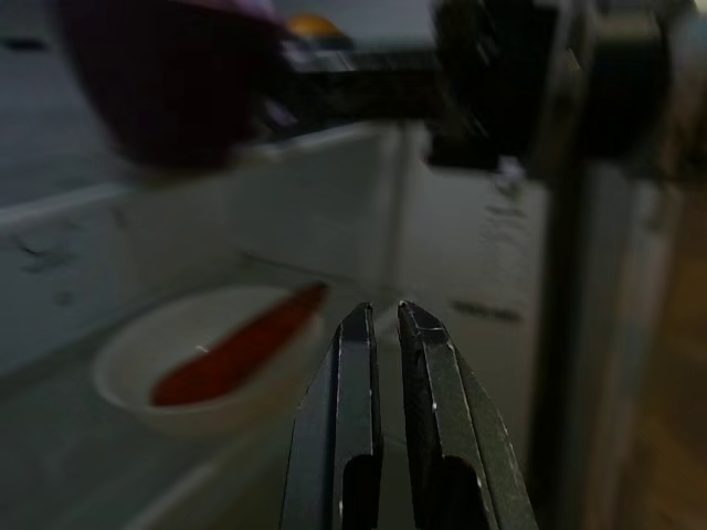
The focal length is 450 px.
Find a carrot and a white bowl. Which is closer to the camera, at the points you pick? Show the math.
Carrot: at (214, 374), depth ≈ 28.6 cm
White bowl: at (166, 337), depth ≈ 34.5 cm
Compare the depths: 28.6 < 34.5
Closer to the camera: carrot
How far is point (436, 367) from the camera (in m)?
0.08
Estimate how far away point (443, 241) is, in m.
0.41
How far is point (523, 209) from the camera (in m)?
0.36
